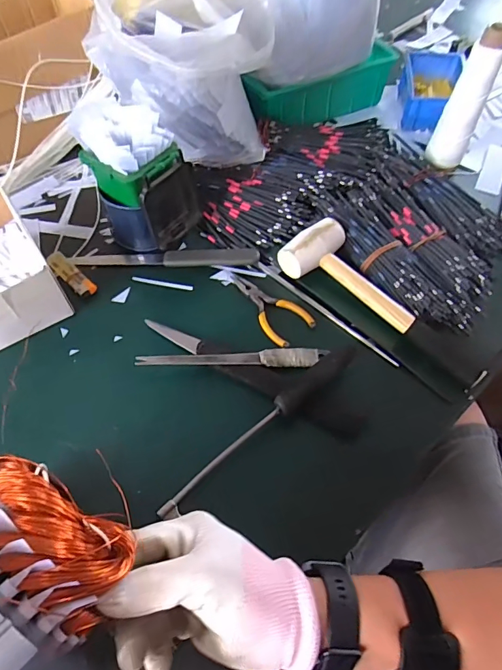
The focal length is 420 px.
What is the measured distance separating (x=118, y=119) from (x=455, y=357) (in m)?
0.45

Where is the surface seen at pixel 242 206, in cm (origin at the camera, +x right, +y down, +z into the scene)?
(-1.3, -17.2, 58.8)

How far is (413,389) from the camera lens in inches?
18.34

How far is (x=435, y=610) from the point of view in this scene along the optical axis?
259mm

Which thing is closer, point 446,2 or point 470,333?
point 470,333

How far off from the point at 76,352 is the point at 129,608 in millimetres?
318

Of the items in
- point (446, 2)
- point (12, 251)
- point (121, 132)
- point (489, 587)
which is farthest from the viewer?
point (446, 2)

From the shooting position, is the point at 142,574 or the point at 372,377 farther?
the point at 372,377

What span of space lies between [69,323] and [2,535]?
1.096 ft

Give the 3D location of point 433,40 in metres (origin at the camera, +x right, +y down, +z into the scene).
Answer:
(0.366, -0.592, 0.917)

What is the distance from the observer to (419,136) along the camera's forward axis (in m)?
0.74

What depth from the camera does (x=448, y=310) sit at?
49.8 cm

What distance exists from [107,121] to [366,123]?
0.46 metres

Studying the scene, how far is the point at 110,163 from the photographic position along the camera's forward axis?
1.551 feet

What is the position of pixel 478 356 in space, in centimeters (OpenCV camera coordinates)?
(24.7, 2.5, 47.6)

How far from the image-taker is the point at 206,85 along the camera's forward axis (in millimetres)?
556

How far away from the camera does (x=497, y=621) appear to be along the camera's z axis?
9.96 inches

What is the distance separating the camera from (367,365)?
0.47 metres

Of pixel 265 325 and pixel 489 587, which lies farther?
pixel 265 325

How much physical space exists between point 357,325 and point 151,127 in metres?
0.32

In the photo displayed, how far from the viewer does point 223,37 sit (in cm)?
52.3

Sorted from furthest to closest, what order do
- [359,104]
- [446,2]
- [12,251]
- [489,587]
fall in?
[446,2] > [359,104] > [12,251] > [489,587]

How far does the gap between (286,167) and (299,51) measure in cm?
16.1
